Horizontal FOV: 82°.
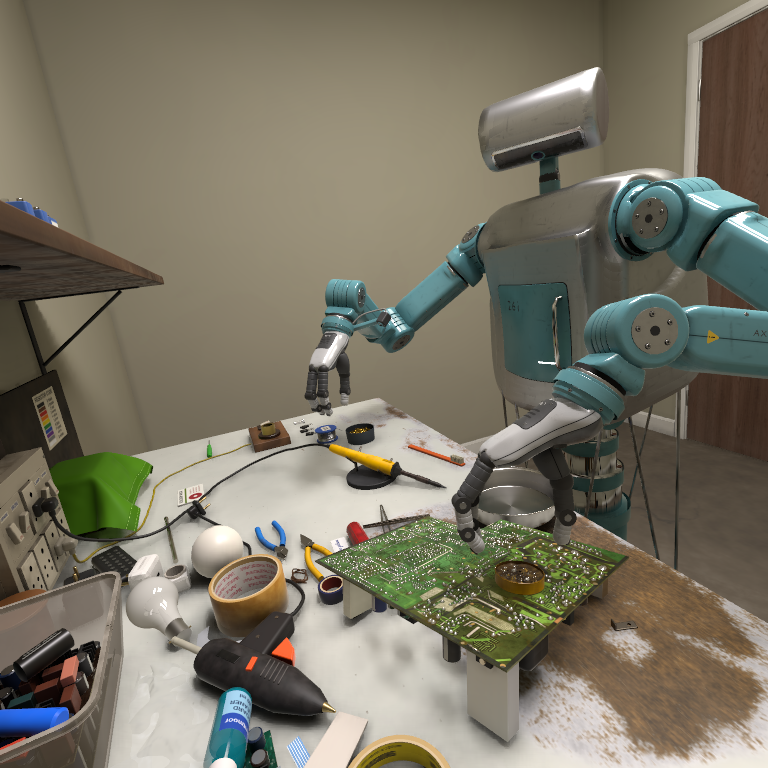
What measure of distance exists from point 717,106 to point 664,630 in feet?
8.405

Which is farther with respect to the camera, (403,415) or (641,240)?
(403,415)

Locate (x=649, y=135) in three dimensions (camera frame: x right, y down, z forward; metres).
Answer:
(1.429, -1.338, 2.359)

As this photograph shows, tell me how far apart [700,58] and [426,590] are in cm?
279.1

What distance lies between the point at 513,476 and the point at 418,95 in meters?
2.125

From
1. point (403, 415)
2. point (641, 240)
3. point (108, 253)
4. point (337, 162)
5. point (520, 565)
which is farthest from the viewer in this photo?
point (337, 162)

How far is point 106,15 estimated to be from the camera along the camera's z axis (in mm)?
1666

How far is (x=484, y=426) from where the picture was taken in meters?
2.670

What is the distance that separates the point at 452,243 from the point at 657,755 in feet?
7.523

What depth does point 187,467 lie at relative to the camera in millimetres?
1036

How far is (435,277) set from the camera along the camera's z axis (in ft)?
3.566

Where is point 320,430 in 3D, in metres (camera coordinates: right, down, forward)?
(-0.157, 0.115, 1.084)

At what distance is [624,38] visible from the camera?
237.5 centimetres

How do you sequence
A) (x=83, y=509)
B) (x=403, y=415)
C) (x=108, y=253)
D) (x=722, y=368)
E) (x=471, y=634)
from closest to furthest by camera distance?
(x=471, y=634), (x=722, y=368), (x=108, y=253), (x=83, y=509), (x=403, y=415)

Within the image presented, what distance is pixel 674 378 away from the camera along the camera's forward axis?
0.780m

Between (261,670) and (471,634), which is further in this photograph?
(261,670)

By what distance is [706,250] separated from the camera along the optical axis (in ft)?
1.868

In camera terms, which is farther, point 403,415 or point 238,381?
point 238,381

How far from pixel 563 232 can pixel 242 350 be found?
1638mm

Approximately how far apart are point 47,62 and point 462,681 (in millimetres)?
2324

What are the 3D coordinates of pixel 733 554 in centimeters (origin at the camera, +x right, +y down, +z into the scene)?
(126.8, 61.8, 158.9)

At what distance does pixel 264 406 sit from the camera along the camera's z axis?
7.066ft

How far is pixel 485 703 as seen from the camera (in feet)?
1.206
